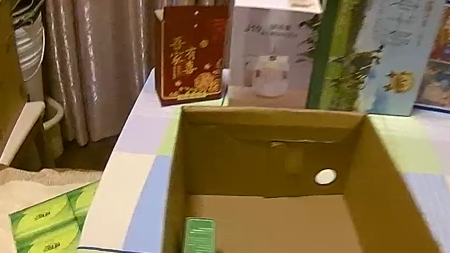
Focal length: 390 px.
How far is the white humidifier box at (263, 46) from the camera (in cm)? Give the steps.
Real size ≈ 13.1 cm
Endpoints: (230, 44), (312, 50)
Size in pixels = √((312 − 230)² + (50 − 44)²) = 82 px
Distance from the camera = focal length × real size / size in pixels = 390 × 13.1 / 82 = 62.3 cm
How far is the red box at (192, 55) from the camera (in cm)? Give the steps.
Real size ≈ 10.7 cm
Endpoints: (159, 55), (225, 55)
Size in pixels = 225 − 159 = 66 px
Distance from the camera = focal length × real size / size in pixels = 390 × 10.7 / 66 = 63.2 cm
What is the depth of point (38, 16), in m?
1.188
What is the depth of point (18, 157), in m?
1.046
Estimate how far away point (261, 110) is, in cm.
42.8
